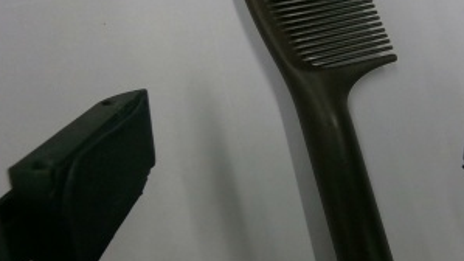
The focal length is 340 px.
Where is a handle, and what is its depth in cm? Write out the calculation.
Location: (328, 126)
Endpoints: (318, 186), (365, 173)
Size in pixels = sqrt((365 - 318)^2 + (186 - 173)^2) = 49 px
Actual size: about 1.7 cm
Depth = focal length * actual size / size in pixels = 340 * 1.7 / 49 = 11.8 cm
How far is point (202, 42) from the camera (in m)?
0.13
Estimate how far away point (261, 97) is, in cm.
13.3
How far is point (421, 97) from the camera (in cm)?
13.9
